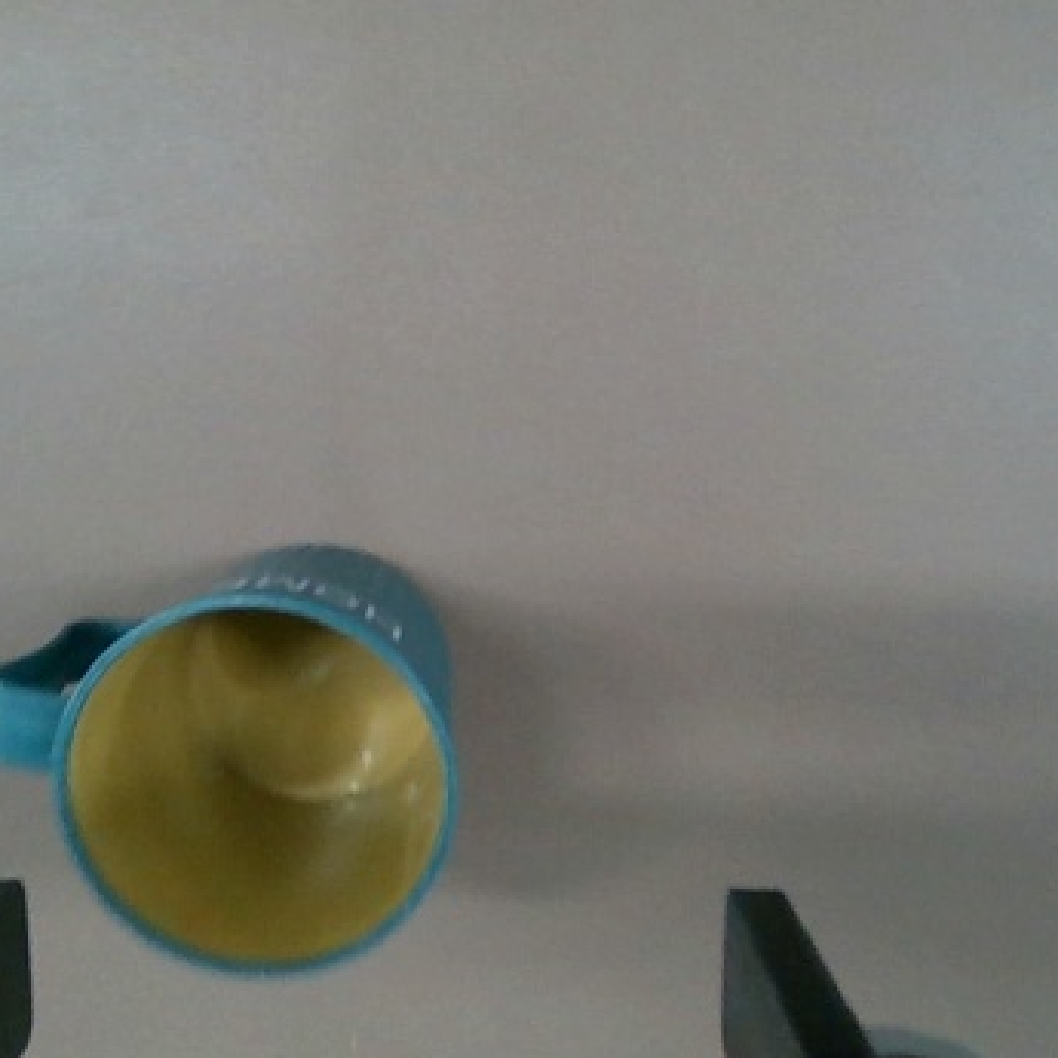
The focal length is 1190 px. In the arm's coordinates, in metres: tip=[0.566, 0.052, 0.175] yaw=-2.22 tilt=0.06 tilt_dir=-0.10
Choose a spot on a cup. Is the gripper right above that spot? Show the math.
Cup: at (243, 746)
Spot straight below the gripper: (426, 715)
Gap right in the image ≈ -0.056 m
Gap up in the image ≈ -0.027 m
Image right, in the arm's axes = (cos(yaw), sin(yaw)) = (cos(-2.22), sin(-2.22)) = (-0.605, -0.797)
Image up, in the arm's axes = (-sin(yaw), cos(yaw)) = (0.797, -0.605)
Move = gap right × image right + gap up × image up = -0.056 × (-0.605, -0.797) + (-0.027) × (0.797, -0.605) = (0.012, 0.061) m
Target = tip + move = (0.566, 0.052) + (0.012, 0.061) = (0.578, 0.113) m
Distance to move = √(0.012² + 0.061²) = 0.062 m
Lined up (within 0.02 m)? 0.062 ≥ 0.02, so no
